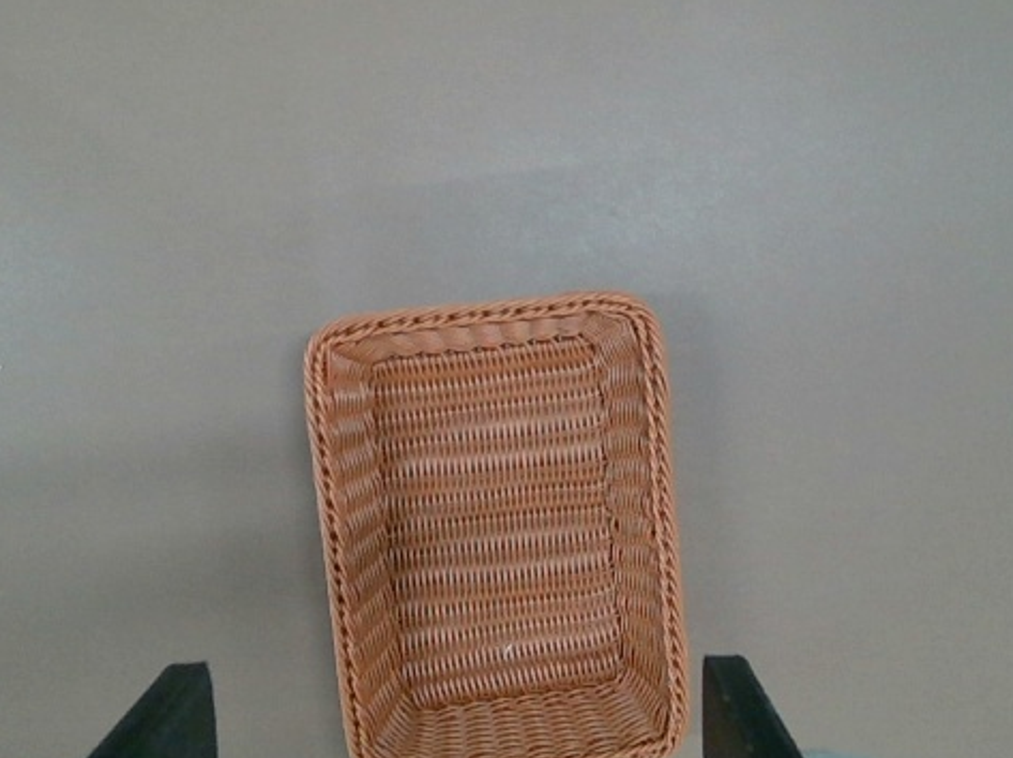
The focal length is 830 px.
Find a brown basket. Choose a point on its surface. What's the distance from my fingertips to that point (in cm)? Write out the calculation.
Where the fingertips would meet: pixel (460, 673), depth ~ 16.4 cm
Brown basket: pixel (489, 437), depth ~ 61.7 cm
Forward = object depth - fingertip depth = 61.7 - 16.4 = 45.3 cm
Right of the fingertips ~ -0.8 cm
Down from the fingertips ~ -1.1 cm
Total distance = sqrt(forward**2 + right**2 + down**2) = sqrt(45.3**2 + (-0.8)**2 + (-1.1)**2) = 45.3 cm
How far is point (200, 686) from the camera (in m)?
0.144
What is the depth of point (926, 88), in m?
0.607
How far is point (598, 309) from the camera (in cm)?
55.6
